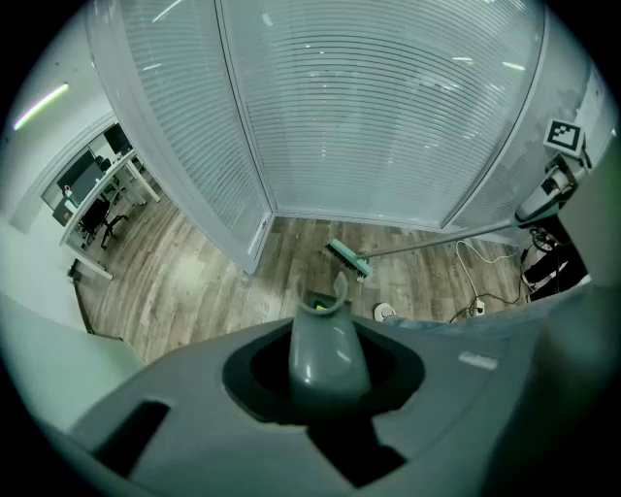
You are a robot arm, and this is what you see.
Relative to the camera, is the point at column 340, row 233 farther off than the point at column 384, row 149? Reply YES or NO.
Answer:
YES
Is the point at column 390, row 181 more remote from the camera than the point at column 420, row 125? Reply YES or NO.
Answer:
YES
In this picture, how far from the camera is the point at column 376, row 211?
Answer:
91.1 centimetres
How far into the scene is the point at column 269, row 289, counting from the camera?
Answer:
75.6 centimetres
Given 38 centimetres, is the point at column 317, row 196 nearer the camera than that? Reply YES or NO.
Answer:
NO
